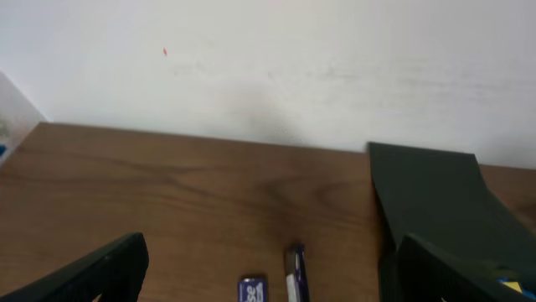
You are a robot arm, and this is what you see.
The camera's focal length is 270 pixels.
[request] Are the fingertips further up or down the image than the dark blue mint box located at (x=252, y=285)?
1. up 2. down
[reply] 1. up
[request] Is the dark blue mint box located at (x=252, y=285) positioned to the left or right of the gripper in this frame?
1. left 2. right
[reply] 1. left
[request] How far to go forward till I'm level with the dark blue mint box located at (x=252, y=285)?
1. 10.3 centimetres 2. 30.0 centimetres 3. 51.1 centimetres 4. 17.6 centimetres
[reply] 4. 17.6 centimetres
